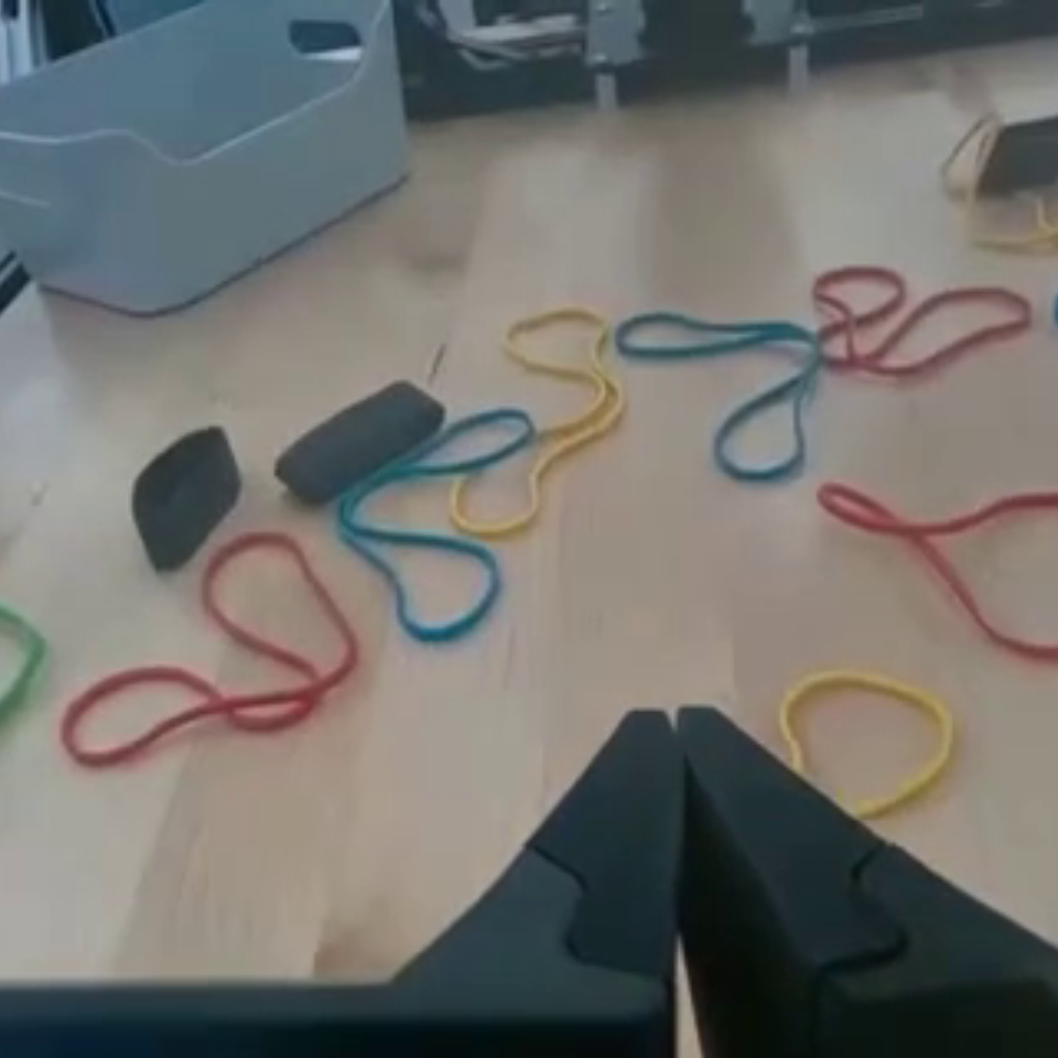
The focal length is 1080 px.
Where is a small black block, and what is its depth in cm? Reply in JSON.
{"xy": [186, 490], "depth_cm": 33.7}
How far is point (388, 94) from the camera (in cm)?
52.5
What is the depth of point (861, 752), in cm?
24.6
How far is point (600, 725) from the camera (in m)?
0.263
